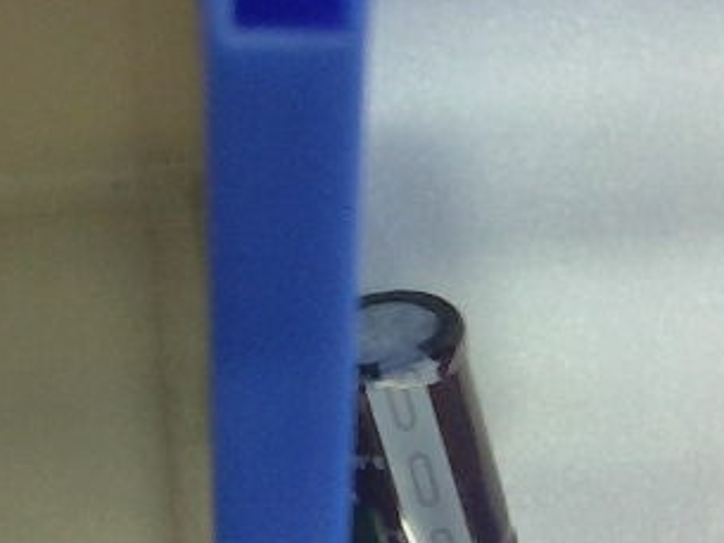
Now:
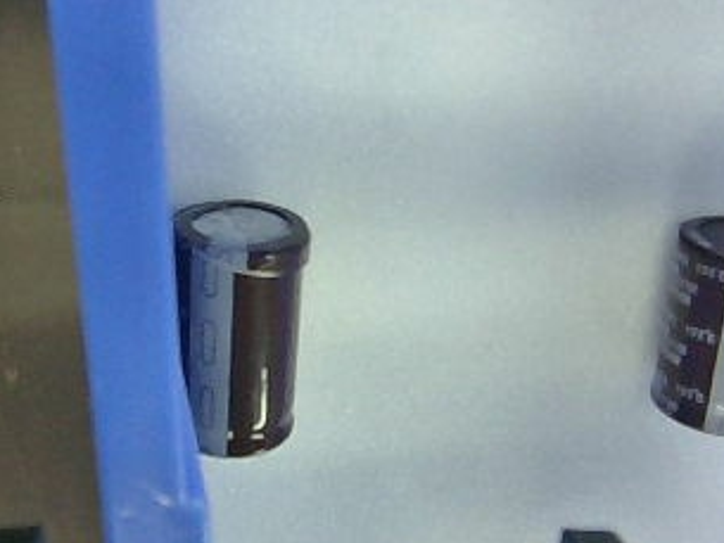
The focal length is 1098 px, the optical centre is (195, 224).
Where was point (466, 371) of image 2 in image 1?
out of view
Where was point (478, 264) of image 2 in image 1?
out of view
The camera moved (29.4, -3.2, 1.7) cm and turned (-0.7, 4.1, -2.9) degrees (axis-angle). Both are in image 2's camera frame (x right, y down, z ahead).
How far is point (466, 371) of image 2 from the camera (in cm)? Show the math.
Match in image 1: out of view, so can't triangulate
Depth by eye ≈ 30.0 cm
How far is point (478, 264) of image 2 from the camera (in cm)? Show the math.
Match in image 1: out of view, so can't triangulate
Depth by eye ≈ 28.7 cm
